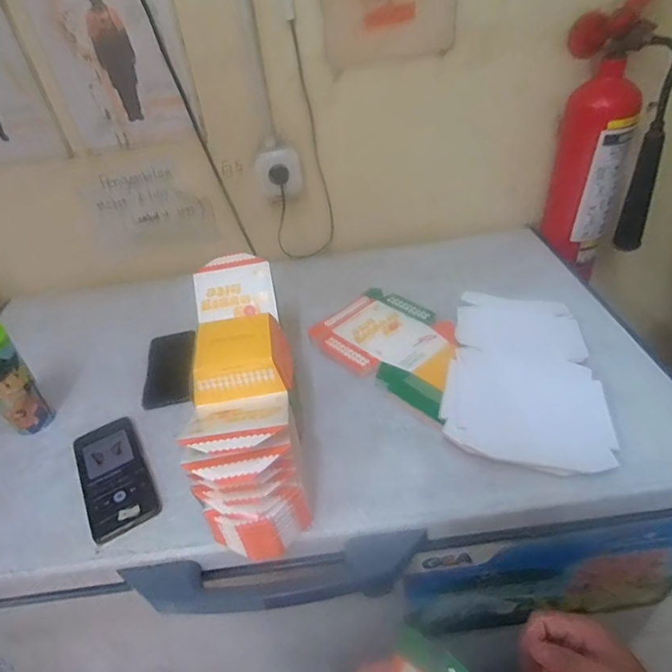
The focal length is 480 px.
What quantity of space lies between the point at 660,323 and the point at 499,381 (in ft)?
2.82

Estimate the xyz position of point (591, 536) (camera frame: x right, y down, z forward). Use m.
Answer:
(0.312, 0.246, 0.593)

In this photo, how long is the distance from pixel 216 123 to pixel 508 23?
0.52m

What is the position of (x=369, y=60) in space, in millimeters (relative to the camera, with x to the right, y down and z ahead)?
(56, -468, 813)

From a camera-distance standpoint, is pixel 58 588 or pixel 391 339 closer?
pixel 58 588

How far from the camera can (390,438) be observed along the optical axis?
1.983 ft

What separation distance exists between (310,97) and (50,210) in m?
0.54

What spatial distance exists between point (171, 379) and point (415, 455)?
0.39 metres

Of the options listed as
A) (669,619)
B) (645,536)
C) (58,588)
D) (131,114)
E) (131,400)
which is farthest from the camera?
(669,619)

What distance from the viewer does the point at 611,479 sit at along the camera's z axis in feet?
1.79

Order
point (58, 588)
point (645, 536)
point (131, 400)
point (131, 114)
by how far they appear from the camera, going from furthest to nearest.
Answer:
point (131, 114) → point (131, 400) → point (645, 536) → point (58, 588)

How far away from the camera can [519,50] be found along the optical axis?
82.7cm

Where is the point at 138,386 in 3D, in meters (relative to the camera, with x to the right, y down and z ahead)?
(-0.308, 0.078, 0.735)

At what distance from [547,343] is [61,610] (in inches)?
28.81

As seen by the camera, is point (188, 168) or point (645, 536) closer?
point (645, 536)

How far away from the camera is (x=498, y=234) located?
992 millimetres

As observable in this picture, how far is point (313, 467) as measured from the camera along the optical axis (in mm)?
587

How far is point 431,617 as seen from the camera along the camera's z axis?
676 millimetres

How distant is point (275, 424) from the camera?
0.46m

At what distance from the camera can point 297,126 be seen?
0.86 metres

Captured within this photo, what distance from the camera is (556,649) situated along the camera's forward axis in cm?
43.0

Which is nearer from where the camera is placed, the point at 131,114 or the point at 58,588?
the point at 58,588

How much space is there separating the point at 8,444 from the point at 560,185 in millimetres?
1035
